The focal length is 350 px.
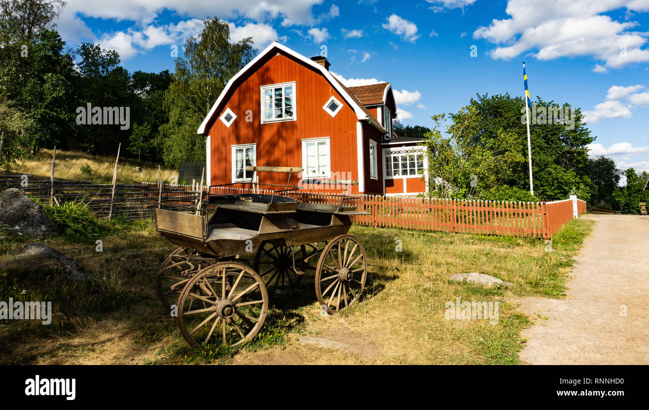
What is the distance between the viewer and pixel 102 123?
1759 inches

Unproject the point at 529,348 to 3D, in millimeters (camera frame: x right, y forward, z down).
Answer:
(2586, 4395, 1808)

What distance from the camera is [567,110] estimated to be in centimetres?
4000

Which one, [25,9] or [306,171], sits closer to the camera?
[306,171]

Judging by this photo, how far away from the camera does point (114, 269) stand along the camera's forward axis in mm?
6773

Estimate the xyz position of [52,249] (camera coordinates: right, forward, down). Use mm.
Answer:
(-5131, 6574, 848)

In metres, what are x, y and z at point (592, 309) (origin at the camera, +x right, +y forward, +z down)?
(4.47, 5.80, 1.74)

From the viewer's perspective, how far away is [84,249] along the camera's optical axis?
340 inches

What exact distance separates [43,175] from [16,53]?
12.8m

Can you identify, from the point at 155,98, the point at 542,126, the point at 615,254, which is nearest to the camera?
the point at 615,254

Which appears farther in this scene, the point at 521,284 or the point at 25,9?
the point at 25,9

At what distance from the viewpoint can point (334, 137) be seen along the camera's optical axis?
1777cm

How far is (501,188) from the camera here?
806 inches

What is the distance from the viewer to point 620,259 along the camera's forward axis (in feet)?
31.2

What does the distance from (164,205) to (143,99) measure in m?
56.4

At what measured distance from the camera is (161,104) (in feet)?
165

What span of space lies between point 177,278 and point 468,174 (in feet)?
49.1

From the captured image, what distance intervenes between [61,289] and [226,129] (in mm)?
15530

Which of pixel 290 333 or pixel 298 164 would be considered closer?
pixel 290 333

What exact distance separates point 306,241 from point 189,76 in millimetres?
30016

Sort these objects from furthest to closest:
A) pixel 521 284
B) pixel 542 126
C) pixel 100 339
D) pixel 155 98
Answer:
pixel 155 98, pixel 542 126, pixel 521 284, pixel 100 339

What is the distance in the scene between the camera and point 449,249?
416 inches
